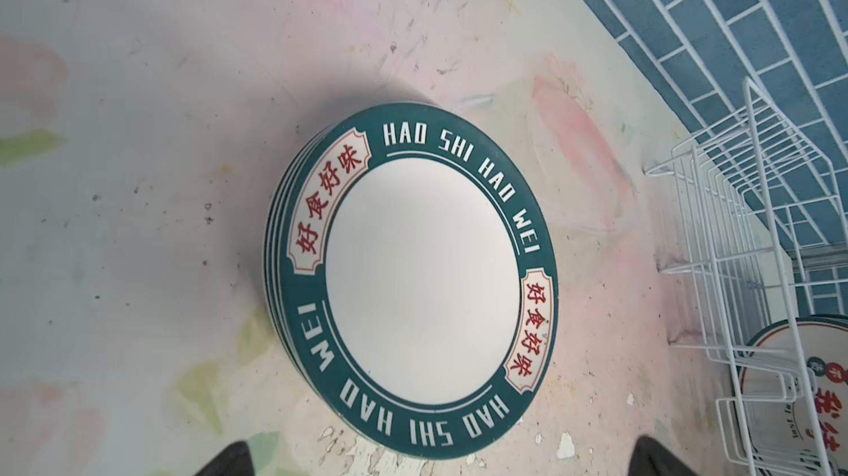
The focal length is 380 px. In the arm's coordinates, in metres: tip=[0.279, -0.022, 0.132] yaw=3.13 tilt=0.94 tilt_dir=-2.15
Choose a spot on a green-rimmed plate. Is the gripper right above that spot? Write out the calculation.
Green-rimmed plate: pixel (413, 292)
Spot straight below the gripper: (284, 405)
Gap right in the picture ≈ 0.064 m
Gap up in the picture ≈ 0.056 m
Picture right, in the arm's axes = (cos(yaw), sin(yaw)) = (cos(3.13), sin(3.13)) = (-1.000, 0.012)
Picture up, in the arm's axes = (-sin(yaw), cos(yaw)) = (-0.012, -1.000)
Move = gap right × picture right + gap up × picture up = 0.064 × (-1.000, 0.012) + 0.056 × (-0.012, -1.000) = (-0.065, -0.055) m
New position = tip + move = (0.279, -0.022) + (-0.065, -0.055) = (0.214, -0.077) m
Distance to move = √((-0.065)² + (-0.055)²) = 0.085 m
Lined up (within 0.02 m)? 0.085 ≥ 0.02, so no
